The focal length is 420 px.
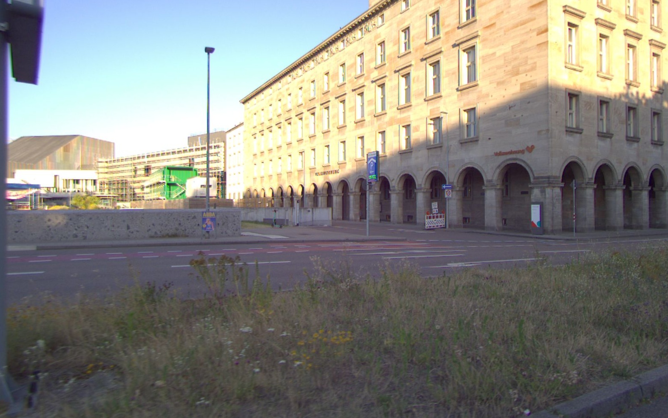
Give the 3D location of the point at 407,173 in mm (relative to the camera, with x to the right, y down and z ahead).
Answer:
(7341, -3369, 41429)

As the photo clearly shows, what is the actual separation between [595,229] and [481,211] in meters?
8.22

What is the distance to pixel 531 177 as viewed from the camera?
1028 inches

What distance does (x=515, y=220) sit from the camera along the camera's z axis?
31.2 metres

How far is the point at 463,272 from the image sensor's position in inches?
302

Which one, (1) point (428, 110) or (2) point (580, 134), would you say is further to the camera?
(1) point (428, 110)

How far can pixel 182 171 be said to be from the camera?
7804cm

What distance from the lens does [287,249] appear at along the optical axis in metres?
14.7

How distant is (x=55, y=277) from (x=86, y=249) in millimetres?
7486

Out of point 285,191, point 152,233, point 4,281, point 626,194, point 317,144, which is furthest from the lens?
point 285,191

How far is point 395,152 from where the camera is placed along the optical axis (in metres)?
37.7

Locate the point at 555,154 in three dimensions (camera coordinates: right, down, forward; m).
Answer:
(13.67, -3.21, 25.81)

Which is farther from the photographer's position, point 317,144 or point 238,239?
point 317,144

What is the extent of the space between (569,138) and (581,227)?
18.5 ft

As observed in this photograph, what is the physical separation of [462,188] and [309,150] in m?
22.8

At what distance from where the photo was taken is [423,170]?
34.5 metres

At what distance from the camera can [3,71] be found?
2.88 metres

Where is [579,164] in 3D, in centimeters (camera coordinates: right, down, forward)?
(1588, -278, 2706)

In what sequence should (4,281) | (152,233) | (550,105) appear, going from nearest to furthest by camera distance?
(4,281)
(152,233)
(550,105)

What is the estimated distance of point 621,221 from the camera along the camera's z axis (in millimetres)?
35768

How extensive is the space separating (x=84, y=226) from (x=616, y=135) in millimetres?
33749

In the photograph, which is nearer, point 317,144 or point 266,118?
point 317,144

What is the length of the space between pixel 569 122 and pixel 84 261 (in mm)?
27965
